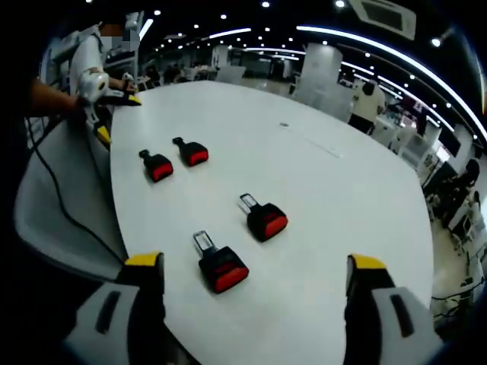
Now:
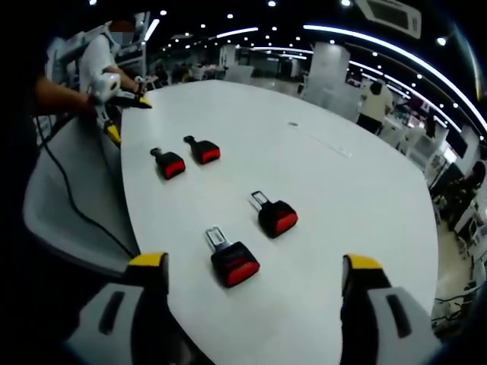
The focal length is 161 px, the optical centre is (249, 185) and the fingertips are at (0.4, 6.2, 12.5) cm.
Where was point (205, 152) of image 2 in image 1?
[193, 154]
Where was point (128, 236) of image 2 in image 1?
[116, 240]
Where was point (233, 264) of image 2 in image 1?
[221, 269]
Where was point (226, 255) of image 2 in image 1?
[214, 261]
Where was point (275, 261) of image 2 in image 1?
[264, 265]
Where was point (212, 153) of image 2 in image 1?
[200, 155]
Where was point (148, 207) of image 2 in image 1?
[136, 210]
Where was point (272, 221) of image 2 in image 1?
[261, 225]
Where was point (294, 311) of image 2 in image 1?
[286, 314]
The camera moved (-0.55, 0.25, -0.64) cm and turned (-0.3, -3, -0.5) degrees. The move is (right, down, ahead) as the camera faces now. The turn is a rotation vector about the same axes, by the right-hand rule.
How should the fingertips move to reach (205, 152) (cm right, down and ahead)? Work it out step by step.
Same point in image 1: (193, 154)
Lens distortion: small
Without the rotation = (193, 154) rotated by (0.3, 3, 0.5) degrees = (203, 153)
Parallax in x = 203 - 205 = -2 px, too small to triangulate
Estimated depth ~ 33.3 cm
Right of the camera ~ -9.6 cm
Down from the camera ~ -7.2 cm
From the fingertips = (right, down, depth) - fingertips = (-9.6, -7.2, 33.3) - (0.4, 6.2, 12.5) = (-10.0, -13.4, 20.8) cm
Is that point where the fingertips would close? no
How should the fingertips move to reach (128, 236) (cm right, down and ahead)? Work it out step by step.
Same point in image 1: (116, 240)
Lens distortion: too large to triangulate
Estimated depth ~ 20.7 cm
Right of the camera ~ -20.7 cm
Down from the camera ~ 8.6 cm
From the fingertips = (right, down, depth) - fingertips = (-20.7, 8.6, 20.7) - (0.4, 6.2, 12.5) = (-21.1, 2.4, 8.2) cm
Is that point where the fingertips would close? no
